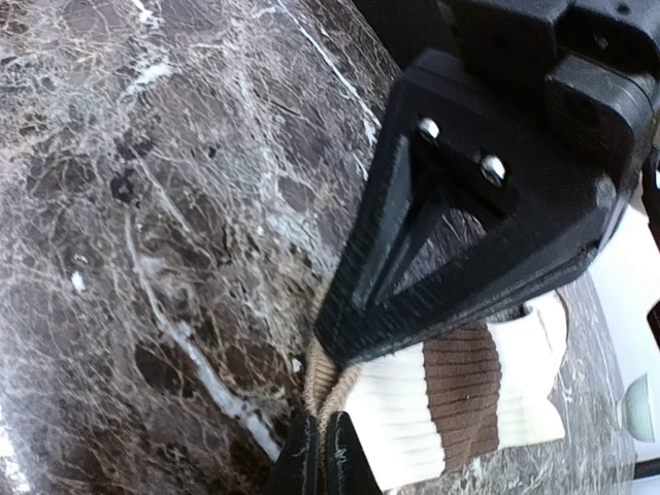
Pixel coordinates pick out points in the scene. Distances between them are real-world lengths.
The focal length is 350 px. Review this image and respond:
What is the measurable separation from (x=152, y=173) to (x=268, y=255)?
0.049 metres

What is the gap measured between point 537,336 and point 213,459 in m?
0.243

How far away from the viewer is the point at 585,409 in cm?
27.0

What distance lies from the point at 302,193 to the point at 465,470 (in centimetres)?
15.0

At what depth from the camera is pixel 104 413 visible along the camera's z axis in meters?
0.071

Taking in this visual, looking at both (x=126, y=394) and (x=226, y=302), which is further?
(x=226, y=302)

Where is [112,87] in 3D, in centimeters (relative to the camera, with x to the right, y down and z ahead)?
(-7.8, -6.0, 10.7)

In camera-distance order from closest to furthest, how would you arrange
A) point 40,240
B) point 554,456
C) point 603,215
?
point 603,215 → point 40,240 → point 554,456

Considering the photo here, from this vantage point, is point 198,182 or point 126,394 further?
point 198,182

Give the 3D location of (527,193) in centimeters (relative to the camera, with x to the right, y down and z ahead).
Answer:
(4.3, -1.1, 6.4)

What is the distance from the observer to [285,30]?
0.194 m

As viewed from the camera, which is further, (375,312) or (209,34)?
(209,34)

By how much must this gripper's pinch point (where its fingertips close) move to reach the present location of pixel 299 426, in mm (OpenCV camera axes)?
(-6, -6, -11)

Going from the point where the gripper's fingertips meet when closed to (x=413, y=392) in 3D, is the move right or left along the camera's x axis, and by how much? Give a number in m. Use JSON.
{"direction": "right", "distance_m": 0.037}

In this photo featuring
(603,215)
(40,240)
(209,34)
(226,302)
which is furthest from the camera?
(209,34)

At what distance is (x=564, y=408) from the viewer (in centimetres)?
23.2

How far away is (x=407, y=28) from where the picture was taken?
26.6 cm

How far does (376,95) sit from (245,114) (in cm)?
12.0

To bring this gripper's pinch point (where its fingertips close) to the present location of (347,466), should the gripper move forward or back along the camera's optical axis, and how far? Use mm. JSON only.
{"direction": "back", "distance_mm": 27}

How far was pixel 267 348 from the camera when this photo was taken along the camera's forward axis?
0.107m

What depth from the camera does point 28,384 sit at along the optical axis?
0.201 feet

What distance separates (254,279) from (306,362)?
32mm

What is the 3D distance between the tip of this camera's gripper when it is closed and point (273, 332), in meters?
0.034

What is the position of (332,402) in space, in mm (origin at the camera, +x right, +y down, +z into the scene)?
(4, 47, 101)

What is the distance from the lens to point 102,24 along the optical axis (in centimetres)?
11.3

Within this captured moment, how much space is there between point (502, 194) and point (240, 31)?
16.6cm

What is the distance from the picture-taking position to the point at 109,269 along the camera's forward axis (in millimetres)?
86
